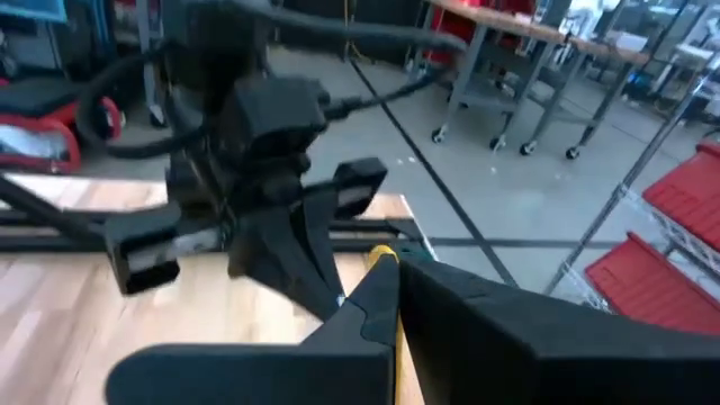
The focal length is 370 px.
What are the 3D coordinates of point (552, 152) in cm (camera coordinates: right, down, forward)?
(190.6, -51.6, 361.6)

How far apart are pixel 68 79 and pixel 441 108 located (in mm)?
3256

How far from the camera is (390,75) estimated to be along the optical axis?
16.051 feet

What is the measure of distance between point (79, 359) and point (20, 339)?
7.1cm

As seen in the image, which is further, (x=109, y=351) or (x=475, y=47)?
(x=475, y=47)

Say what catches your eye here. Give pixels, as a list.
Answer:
- yellow band [376, 254]

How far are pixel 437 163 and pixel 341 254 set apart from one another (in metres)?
2.333

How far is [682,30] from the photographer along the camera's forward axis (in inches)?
124.04

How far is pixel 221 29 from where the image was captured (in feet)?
0.688

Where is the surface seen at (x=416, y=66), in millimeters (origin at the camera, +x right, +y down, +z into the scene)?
(699, -1747, 4630)

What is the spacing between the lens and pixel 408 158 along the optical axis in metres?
2.811

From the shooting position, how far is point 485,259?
6.334 feet

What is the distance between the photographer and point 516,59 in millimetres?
3298

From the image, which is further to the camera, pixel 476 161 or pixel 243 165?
pixel 476 161

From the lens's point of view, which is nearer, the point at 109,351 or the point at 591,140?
the point at 109,351

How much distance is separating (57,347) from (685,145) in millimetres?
5718

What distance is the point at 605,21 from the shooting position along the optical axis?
299.5 cm

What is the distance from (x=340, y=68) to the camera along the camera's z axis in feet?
15.658
